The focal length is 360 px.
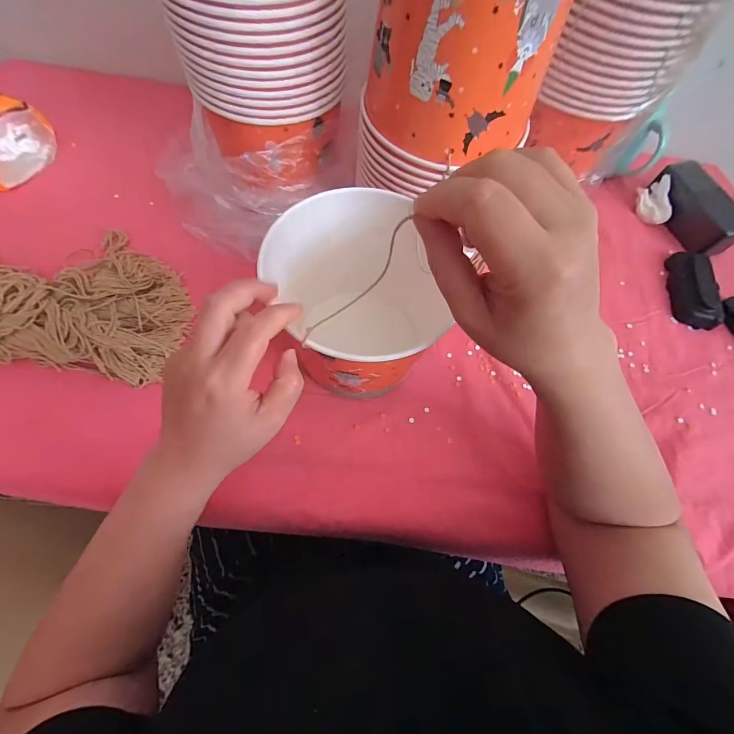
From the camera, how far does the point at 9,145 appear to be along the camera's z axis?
1.481 feet

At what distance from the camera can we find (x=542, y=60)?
0.27m

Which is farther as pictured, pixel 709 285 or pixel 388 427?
pixel 709 285

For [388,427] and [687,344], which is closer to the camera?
[388,427]

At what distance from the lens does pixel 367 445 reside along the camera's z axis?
14.30 inches

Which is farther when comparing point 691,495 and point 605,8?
point 691,495

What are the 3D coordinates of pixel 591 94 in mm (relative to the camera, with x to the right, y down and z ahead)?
(231, -279, 370)

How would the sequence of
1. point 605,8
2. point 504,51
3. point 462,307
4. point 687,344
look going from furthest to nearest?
point 687,344 → point 605,8 → point 504,51 → point 462,307

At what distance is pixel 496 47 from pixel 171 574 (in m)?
0.44

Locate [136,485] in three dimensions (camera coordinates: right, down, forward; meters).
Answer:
(-0.152, 0.078, 0.238)

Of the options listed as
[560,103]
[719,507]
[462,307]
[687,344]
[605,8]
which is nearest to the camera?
[462,307]

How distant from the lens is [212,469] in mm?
235

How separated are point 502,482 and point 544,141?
39.3 centimetres

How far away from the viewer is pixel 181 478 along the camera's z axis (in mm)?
236

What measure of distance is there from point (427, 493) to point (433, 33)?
360 mm

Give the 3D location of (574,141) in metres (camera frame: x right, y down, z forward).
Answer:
(0.239, -0.260, 0.415)

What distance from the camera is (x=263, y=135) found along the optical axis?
0.36 m

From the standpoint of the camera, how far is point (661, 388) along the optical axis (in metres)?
0.40

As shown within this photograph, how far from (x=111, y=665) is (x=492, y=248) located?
35.1 cm

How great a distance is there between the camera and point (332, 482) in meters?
0.35

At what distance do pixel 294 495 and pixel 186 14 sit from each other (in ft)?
1.40

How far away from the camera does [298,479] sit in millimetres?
346

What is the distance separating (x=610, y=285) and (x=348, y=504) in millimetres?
425
